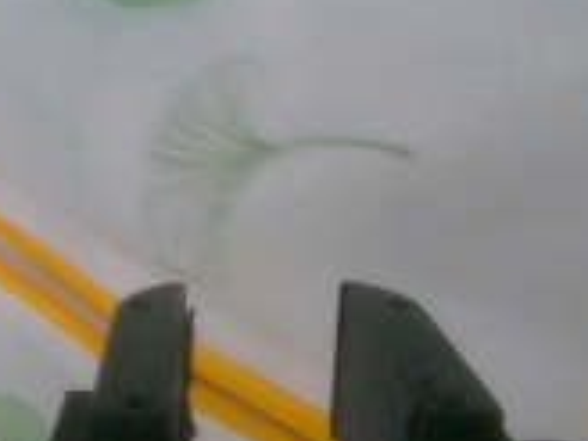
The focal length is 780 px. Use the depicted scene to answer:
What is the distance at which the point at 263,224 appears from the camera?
0.607 ft

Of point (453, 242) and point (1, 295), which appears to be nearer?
point (453, 242)

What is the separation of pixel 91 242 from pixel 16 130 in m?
0.044

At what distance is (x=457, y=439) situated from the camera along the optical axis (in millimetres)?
69

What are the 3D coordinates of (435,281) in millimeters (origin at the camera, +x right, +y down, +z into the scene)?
(29, 13, 167)

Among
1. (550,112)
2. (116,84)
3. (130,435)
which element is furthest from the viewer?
(116,84)

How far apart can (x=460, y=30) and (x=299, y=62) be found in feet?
0.120

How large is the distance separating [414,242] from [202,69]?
0.231 ft

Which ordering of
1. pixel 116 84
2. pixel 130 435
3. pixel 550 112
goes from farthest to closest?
pixel 116 84
pixel 550 112
pixel 130 435

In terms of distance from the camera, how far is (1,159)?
0.221 m

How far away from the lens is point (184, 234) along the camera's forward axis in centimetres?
19.3

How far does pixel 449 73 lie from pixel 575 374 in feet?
0.221

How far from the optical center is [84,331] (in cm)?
19.8

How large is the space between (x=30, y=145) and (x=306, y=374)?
4.13 inches

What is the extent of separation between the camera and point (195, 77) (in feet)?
0.655

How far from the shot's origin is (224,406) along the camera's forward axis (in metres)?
0.179

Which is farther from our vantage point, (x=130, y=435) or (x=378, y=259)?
(x=378, y=259)

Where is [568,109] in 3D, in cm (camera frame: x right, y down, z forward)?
(5.3, -2.1, 16.4)

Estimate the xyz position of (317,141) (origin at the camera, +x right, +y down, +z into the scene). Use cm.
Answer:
(0.5, -1.8, 18.4)

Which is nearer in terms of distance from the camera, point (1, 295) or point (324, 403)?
point (324, 403)

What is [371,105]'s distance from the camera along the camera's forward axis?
18.0 cm

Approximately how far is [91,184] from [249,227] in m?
0.050

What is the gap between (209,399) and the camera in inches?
7.11
